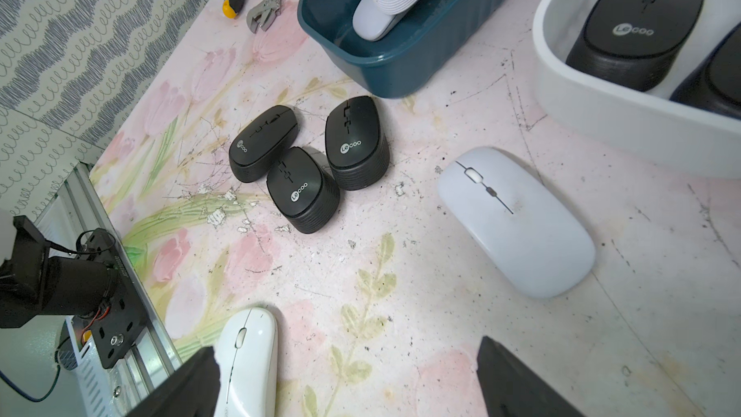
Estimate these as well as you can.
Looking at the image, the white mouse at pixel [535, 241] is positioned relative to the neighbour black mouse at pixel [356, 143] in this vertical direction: down.
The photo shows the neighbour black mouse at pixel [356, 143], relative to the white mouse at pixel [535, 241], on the left.
